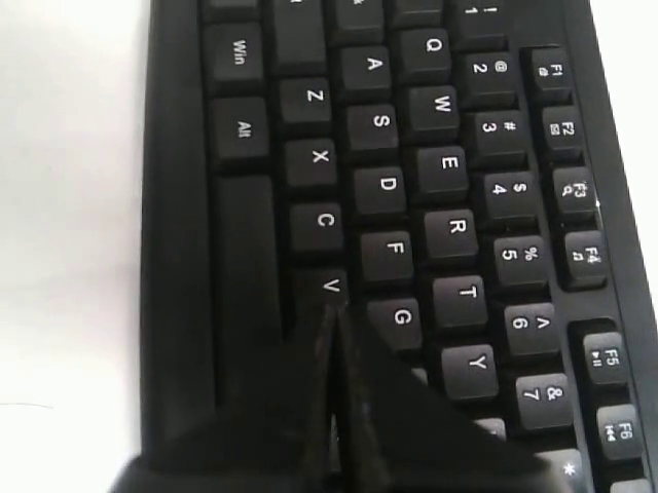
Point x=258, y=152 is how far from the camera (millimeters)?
It's 145 millimeters away.
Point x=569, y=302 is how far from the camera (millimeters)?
It's 146 millimeters away.
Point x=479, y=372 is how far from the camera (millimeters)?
It's 138 millimeters away.
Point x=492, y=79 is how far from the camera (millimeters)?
It's 154 millimeters away.
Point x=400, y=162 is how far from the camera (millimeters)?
It's 150 millimeters away.
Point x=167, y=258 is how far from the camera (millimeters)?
It's 143 millimeters away.
